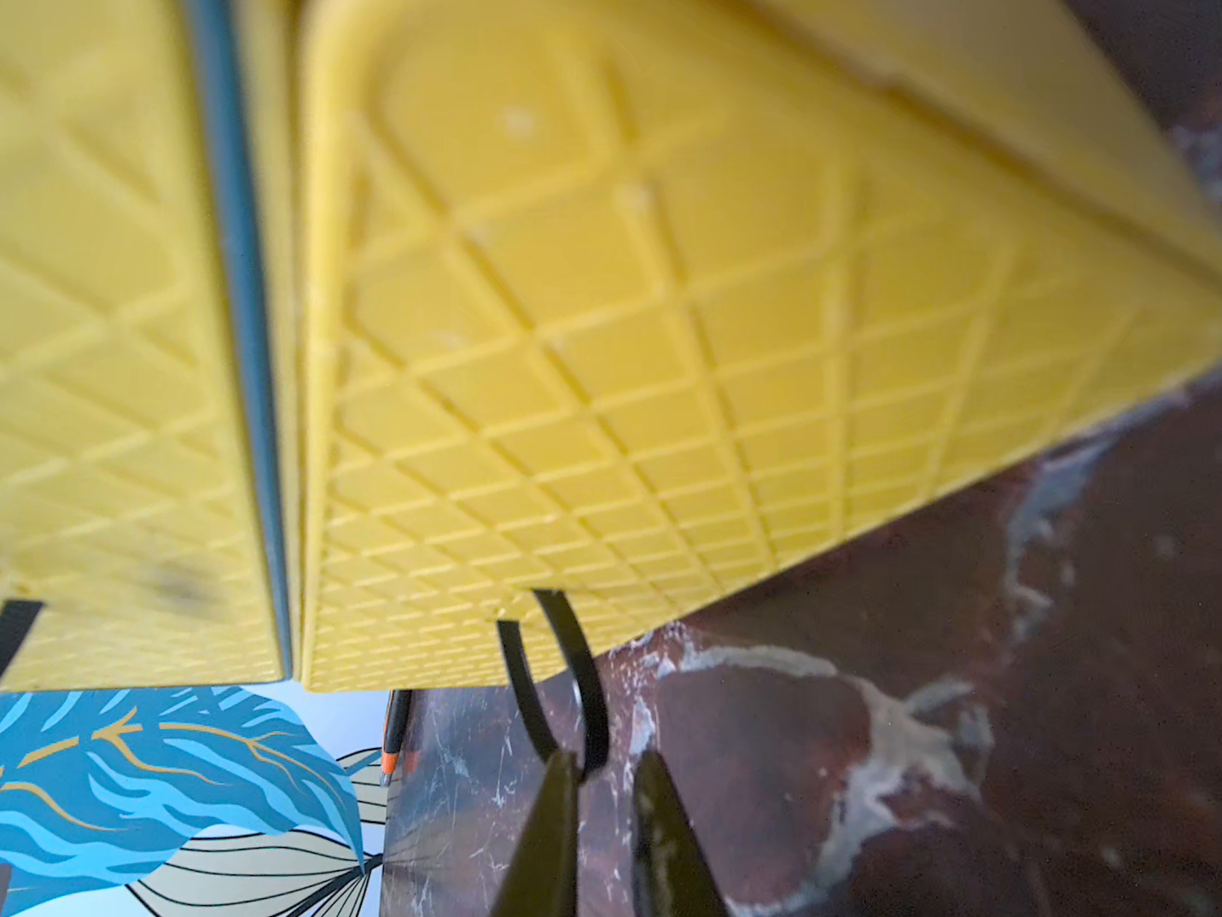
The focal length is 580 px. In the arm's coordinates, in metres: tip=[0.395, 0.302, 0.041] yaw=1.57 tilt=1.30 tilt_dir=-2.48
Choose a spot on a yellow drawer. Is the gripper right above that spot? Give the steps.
Yellow drawer: pixel (20, 417)
Where the gripper would land: (738, 774)
Error right in the picture ≈ 0.039 m (as if seen from straight overhead; perspective puts the point's pixel left of the landing spot)
Error up in the picture ≈ 0.030 m
Picture right, in the arm's axes = (cos(yaw), sin(yaw)) = (cos(1.57), sin(1.57)) = (0.001, 1.000)
Picture up, in the arm's axes = (-sin(yaw), cos(yaw)) = (-1.000, 0.001)
Move = error right * picture right + error up * picture up = 0.039 * (0.001, 1.000) + 0.030 * (-1.000, 0.001) = (-0.030, 0.039) m
New position = tip + move = (0.395, 0.302) + (-0.030, 0.039) = (0.365, 0.341) m
Distance to move = sqrt((-0.030)^2 + 0.039^2) = 0.049 m
Lined up (within 0.02 m)? 0.049 >= 0.02, so no
